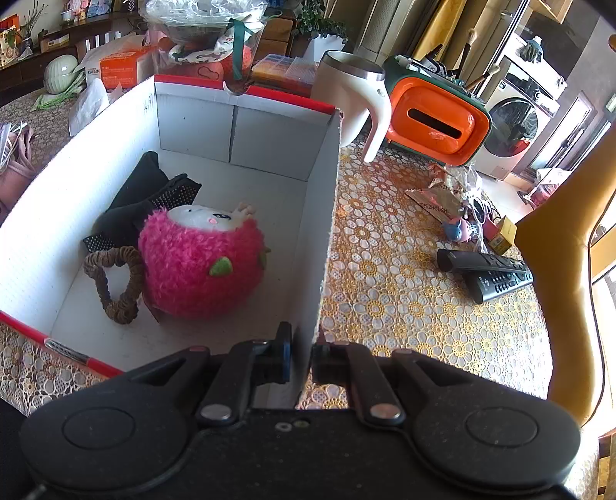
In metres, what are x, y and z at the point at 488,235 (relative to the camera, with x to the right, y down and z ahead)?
(0.288, -0.042, 0.374)

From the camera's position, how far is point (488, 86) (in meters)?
1.12

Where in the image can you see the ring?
(116, 281)

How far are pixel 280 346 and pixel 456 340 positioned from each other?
254 mm

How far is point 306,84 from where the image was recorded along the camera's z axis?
17.47 inches

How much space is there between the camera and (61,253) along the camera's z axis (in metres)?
0.18

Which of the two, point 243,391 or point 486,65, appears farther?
point 486,65

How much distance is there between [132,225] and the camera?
226 mm

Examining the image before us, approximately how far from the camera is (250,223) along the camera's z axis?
0.659ft

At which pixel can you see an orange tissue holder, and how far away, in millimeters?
[435, 115], 374 millimeters

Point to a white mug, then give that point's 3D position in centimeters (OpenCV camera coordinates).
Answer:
(354, 96), at (6.8, -21.3, 31.9)

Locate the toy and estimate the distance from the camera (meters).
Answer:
[200,265], 0.162 meters

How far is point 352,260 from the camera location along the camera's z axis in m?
0.30

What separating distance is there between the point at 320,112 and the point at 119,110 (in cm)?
20.3

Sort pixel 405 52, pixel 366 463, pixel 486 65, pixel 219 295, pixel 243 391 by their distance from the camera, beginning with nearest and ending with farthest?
pixel 366 463
pixel 243 391
pixel 219 295
pixel 486 65
pixel 405 52

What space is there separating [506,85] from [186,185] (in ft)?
5.91

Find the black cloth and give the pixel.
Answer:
(143, 200)

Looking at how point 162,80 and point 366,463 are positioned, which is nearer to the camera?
point 366,463

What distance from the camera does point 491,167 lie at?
64.35 inches

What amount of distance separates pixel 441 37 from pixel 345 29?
563mm

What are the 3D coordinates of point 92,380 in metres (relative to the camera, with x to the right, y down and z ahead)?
(-0.168, 0.096, 0.171)

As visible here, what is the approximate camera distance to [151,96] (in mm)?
250
